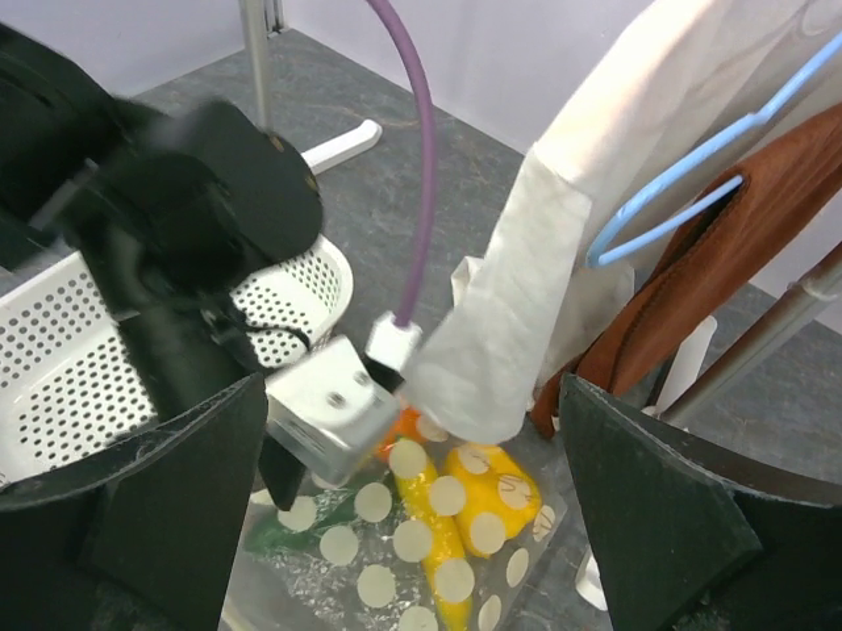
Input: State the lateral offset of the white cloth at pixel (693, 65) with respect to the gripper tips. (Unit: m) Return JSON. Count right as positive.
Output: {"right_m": 0.116}
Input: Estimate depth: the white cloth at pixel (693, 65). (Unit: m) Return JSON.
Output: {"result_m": 0.208}
